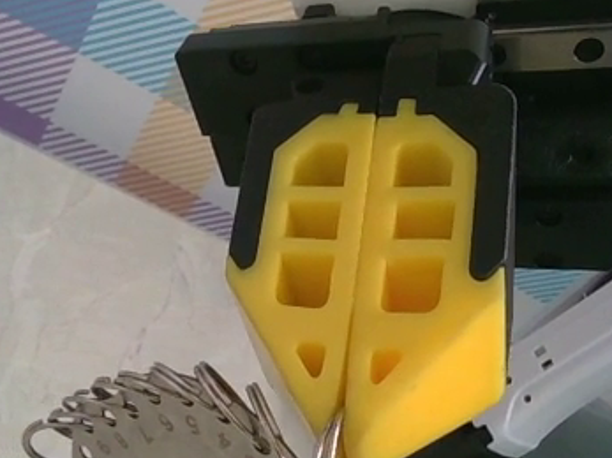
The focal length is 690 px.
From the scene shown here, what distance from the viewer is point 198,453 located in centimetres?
12.6

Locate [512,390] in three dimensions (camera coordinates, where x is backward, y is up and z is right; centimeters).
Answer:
(-47.6, -11.2, 14.3)

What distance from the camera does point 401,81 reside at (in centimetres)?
13.9

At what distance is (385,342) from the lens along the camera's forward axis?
11.5 cm

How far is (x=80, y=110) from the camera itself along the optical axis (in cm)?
72.8

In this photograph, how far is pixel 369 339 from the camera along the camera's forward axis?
116mm

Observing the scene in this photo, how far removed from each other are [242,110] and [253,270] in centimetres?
5.4

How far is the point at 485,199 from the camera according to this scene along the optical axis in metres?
0.122

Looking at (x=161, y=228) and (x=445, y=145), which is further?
(x=161, y=228)

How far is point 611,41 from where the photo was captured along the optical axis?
0.486ft

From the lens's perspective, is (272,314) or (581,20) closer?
(272,314)

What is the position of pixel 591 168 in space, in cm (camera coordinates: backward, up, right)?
(-16.2, 1.4, 6.7)

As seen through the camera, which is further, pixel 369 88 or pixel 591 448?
pixel 591 448

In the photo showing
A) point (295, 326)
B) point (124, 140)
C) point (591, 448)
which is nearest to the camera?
point (295, 326)

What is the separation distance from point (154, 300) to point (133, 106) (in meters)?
0.224

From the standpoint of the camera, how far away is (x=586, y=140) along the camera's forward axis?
15.7cm

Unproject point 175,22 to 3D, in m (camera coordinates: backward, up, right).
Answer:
(-0.670, 0.198, -0.125)

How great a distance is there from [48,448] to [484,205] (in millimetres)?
425

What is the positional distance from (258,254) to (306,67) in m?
0.049

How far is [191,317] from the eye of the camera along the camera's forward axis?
621mm

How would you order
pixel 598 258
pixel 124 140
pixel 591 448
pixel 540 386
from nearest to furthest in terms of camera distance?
1. pixel 598 258
2. pixel 540 386
3. pixel 124 140
4. pixel 591 448

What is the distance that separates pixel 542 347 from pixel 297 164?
1.298 ft
